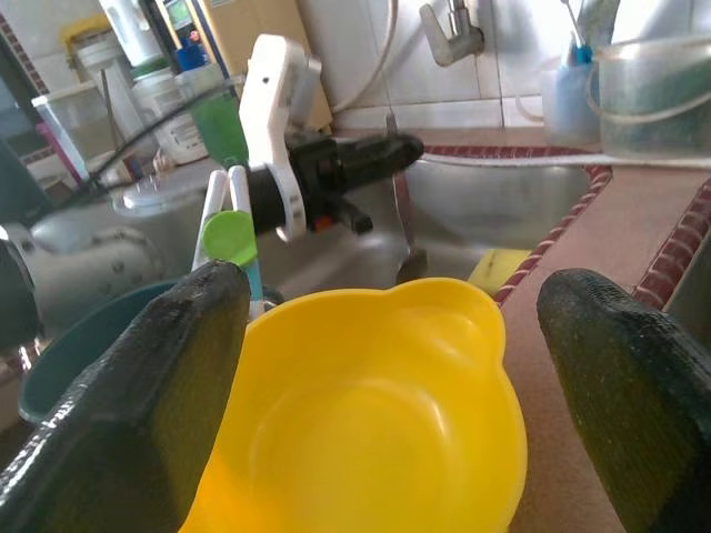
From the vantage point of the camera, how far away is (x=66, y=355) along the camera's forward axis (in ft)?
0.690

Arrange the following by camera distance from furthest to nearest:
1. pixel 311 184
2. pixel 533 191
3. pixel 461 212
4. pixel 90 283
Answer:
pixel 461 212 → pixel 533 191 → pixel 311 184 → pixel 90 283

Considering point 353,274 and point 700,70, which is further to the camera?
point 353,274

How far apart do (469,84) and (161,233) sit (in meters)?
0.459

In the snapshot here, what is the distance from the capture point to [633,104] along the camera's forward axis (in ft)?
1.146

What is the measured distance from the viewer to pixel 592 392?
0.078m

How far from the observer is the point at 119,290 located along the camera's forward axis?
240 mm

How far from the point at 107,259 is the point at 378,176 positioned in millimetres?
174

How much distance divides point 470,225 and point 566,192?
5.91 inches

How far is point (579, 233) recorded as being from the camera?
0.323 m

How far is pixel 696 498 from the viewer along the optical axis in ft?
0.186

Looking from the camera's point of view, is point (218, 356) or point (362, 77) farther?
point (362, 77)

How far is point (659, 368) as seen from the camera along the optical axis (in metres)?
0.063

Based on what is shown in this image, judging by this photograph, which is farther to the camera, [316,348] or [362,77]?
[362,77]

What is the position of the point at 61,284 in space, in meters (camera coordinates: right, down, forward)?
(-0.148, 0.012, 0.224)

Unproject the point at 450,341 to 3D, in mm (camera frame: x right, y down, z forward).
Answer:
(39, 33, 181)

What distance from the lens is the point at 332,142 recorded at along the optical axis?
0.959ft

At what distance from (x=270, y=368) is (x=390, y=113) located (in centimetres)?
58.6

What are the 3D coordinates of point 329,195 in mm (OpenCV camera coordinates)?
(-17, -43, 295)

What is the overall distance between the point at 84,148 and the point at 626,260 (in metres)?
0.902

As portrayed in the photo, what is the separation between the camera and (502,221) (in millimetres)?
535

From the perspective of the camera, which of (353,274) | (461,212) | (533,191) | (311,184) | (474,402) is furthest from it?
(353,274)

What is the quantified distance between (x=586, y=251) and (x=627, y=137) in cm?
13.1
